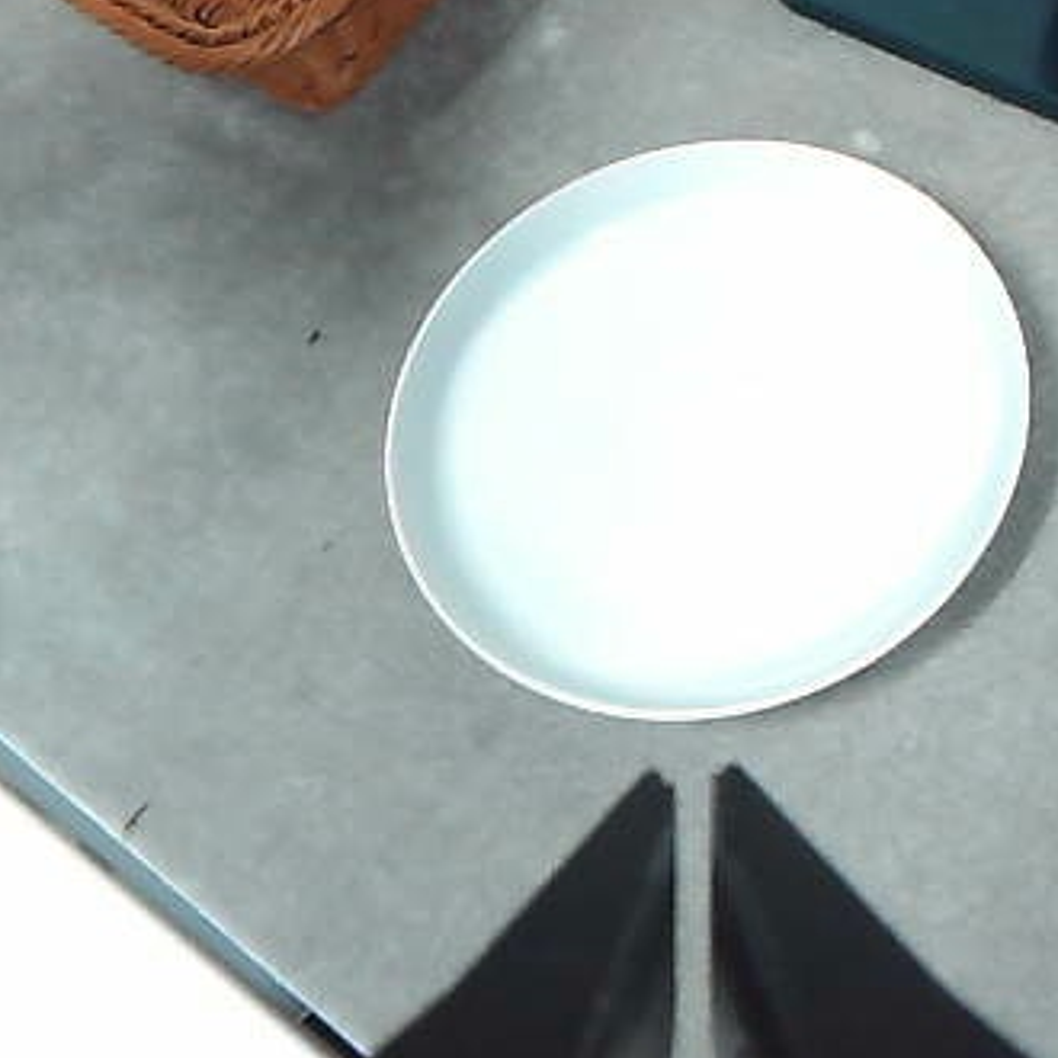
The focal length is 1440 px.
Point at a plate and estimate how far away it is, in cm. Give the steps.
Pixel: (713, 408)
Edge pixels: (389, 431), (1027, 431)
Size in the image = 1027 − 389 = 638 px
Physical size ≈ 18.5 cm
Distance from the camera = focal length × physical size / size in the image = 1440 × 18.5 / 638 = 41.8 cm
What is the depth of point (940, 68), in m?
0.466
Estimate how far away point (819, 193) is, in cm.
44.2
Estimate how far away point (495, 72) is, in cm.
50.8
